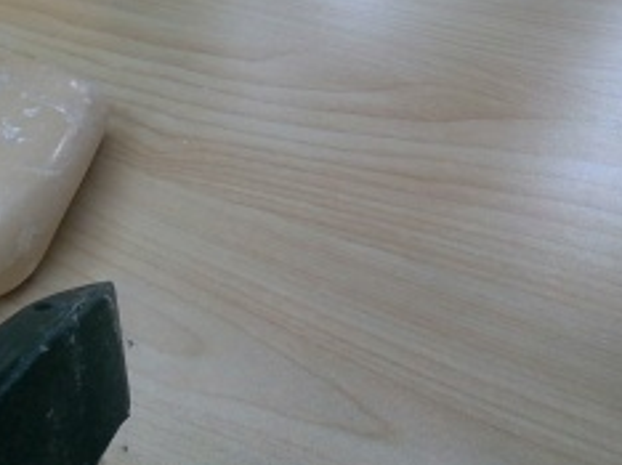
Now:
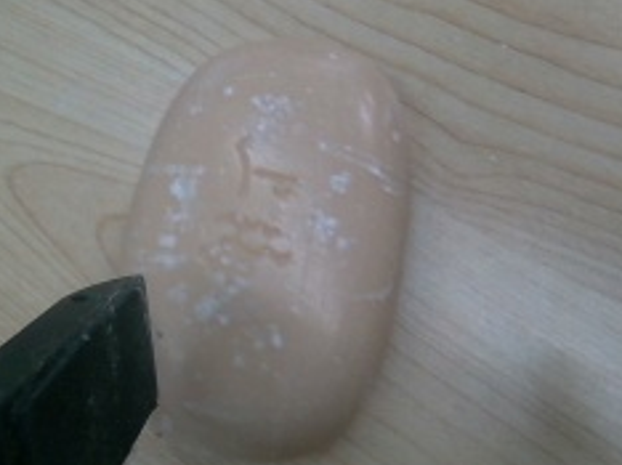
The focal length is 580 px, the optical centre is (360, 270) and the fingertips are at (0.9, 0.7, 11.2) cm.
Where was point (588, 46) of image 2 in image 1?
[265, 86]
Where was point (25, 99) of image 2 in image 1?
out of view
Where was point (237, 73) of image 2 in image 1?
out of view
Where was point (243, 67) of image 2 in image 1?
out of view
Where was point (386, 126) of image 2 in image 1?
[80, 93]
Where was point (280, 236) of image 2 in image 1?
out of view
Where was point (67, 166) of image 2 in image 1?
out of view
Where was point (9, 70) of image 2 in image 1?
out of view
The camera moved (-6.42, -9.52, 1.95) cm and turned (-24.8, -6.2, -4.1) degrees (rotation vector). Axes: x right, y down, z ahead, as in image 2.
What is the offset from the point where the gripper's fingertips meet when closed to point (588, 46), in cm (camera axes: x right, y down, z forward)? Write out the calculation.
In image 1: (265, 86)
Lens distortion: small
Corrected for the turn = (265, 86) rotated by (24.8, 6.2, 4.1) degrees = (339, -261)
Disparity in y = -261 - 46 = -307 px
Pixels from centre = -261 - 270 = -531 px
Depth = (focal length * move down - pixels from centre * move ahead) / disparity = (580 * (-9.52) - (-531) * 1.95) / (-307) = (-5521.6 - (-1035.45)) / (-307) = -4486.15 / (-307) = 14.6 cm
Right of the camera = (x - centre x) * depth / focal length = (588 - 360) * 14.6 / 580 = 5.7 cm
Down from the camera = (y - centre y) * depth / focal length = (46 - 270) * 14.6 / 580 = -5.6 cm
Offset = (right, down, depth) - fingertips = (5.7, -5.6, 14.6) - (0.9, 0.7, 11.2) = (4.8, -6.3, 3.4) cm
Between the fingers? no
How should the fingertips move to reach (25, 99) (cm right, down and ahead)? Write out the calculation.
In image 1: out of view, so can't triangulate
Estimated depth: about 15.2 cm
Right of the camera = (x - centre x) * depth / focal length = (25 - 360) * 15.2 / 580 = -8.8 cm
Down from the camera = (y - centre y) * depth / focal length = (99 - 270) * 15.2 / 580 = -4.5 cm
Offset = (right, down, depth) - fingertips = (-8.8, -4.5, 15.2) - (0.9, 0.7, 11.2) = (-9.7, -5.2, 4.0) cm
Between the fingers? no
